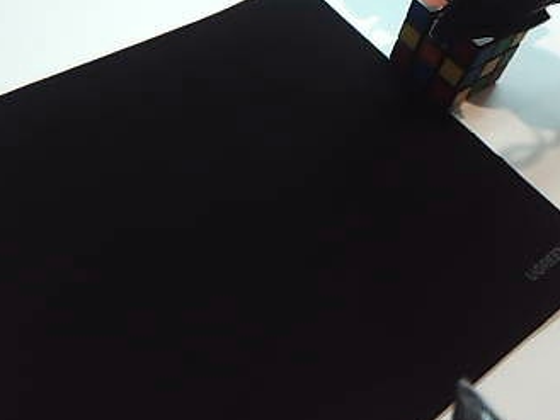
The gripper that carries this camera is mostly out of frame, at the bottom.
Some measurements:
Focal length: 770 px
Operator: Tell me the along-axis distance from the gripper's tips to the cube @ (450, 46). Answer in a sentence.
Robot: Depth-wise, along the approach, the cube @ (450, 46) lies in front of the fingers by 38.2 centimetres.
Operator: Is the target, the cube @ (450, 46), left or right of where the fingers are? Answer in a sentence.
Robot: To grasp the cube @ (450, 46), the jaws have to slide right.
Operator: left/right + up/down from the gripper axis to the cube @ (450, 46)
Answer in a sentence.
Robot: It's 13.1 centimetres to the right and 12.3 centimetres down in the gripper's frame.
